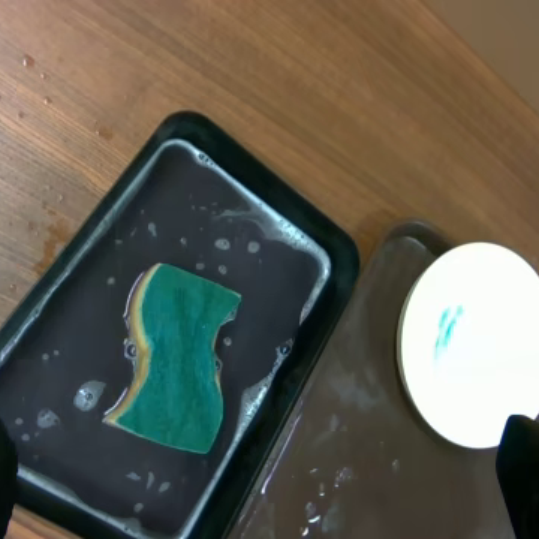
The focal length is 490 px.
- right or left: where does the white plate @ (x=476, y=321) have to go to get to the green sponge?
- Left.
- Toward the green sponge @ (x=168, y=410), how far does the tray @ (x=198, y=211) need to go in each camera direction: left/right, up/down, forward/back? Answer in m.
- 0.017 m to the left, 0.144 m down and 0.032 m back.
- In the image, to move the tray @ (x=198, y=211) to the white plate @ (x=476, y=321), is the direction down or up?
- Down.
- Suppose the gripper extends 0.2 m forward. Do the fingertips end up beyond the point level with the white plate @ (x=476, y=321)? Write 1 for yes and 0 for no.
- 0
